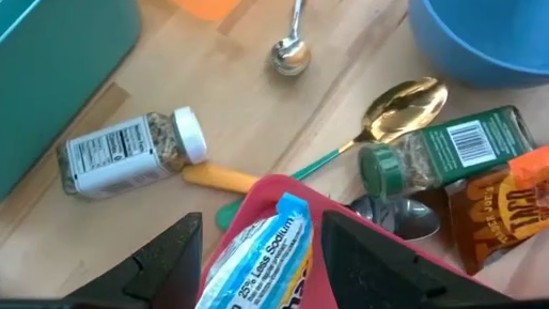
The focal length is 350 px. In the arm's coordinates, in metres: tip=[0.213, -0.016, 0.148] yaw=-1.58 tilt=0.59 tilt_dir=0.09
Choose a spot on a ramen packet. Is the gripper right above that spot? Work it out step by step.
Ramen packet: pixel (253, 279)
Where the gripper would land: (261, 233)
Gap right in the image ≈ -0.004 m
Gap up in the image ≈ -0.022 m
Image right, in the arm's axes = (cos(yaw), sin(yaw)) = (cos(-1.58), sin(-1.58)) = (-0.009, -1.000)
Image up, in the arm's axes = (-sin(yaw), cos(yaw)) = (1.000, -0.009)
Move = gap right · image right + gap up · image up = -0.004 · (-0.009, -1.000) + (-0.022) · (1.000, -0.009) = (-0.022, 0.004) m
Goal = tip + move = (0.213, -0.016) + (-0.022, 0.004) = (0.191, -0.012) m
Distance to move = √((-0.022)² + 0.004²) = 0.022 m
Lined up (within 0.02 m)? 0.022 ≥ 0.02, so no
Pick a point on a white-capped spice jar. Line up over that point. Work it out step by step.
White-capped spice jar: pixel (130, 153)
Where the gripper would land: (261, 233)
Gap right in the image ≈ -0.092 m
Gap up in the image ≈ 0.060 m
Image right, in the arm's axes = (cos(yaw), sin(yaw)) = (cos(-1.58), sin(-1.58)) = (-0.009, -1.000)
Image up, in the arm's axes = (-sin(yaw), cos(yaw)) = (1.000, -0.009)
Move = gap right · image right + gap up · image up = -0.092 · (-0.009, -1.000) + 0.060 · (1.000, -0.009) = (0.061, 0.091) m
Goal = tip + move = (0.213, -0.016) + (0.061, 0.091) = (0.274, 0.075) m
Distance to move = √(0.061² + 0.091²) = 0.110 m
Already lined up (within 0.02 m)? 0.110 ≥ 0.02, so no
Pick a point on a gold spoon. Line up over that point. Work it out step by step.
Gold spoon: pixel (398, 108)
Where the gripper would land: (261, 233)
Gap right in the image ≈ 0.107 m
Gap up in the image ≈ 0.095 m
Image right, in the arm's axes = (cos(yaw), sin(yaw)) = (cos(-1.58), sin(-1.58)) = (-0.009, -1.000)
Image up, in the arm's axes = (-sin(yaw), cos(yaw)) = (1.000, -0.009)
Move = gap right · image right + gap up · image up = 0.107 · (-0.009, -1.000) + 0.095 · (1.000, -0.009) = (0.094, -0.108) m
Goal = tip + move = (0.213, -0.016) + (0.094, -0.108) = (0.307, -0.124) m
Distance to move = √(0.094² + (-0.108)²) = 0.143 m
Already lined up (within 0.02 m)? 0.143 ≥ 0.02, so no
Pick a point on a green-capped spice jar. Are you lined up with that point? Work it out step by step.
Green-capped spice jar: pixel (450, 153)
Where the gripper would land: (261, 233)
Gap right in the image ≈ 0.131 m
Gap up in the image ≈ 0.054 m
Image right, in the arm's axes = (cos(yaw), sin(yaw)) = (cos(-1.58), sin(-1.58)) = (-0.009, -1.000)
Image up, in the arm's axes = (-sin(yaw), cos(yaw)) = (1.000, -0.009)
Move = gap right · image right + gap up · image up = 0.131 · (-0.009, -1.000) + 0.054 · (1.000, -0.009) = (0.053, -0.131) m
Goal = tip + move = (0.213, -0.016) + (0.053, -0.131) = (0.266, -0.147) m
Distance to move = √(0.053² + (-0.131)²) = 0.141 m
Lined up (within 0.02 m)? 0.141 ≥ 0.02, so no
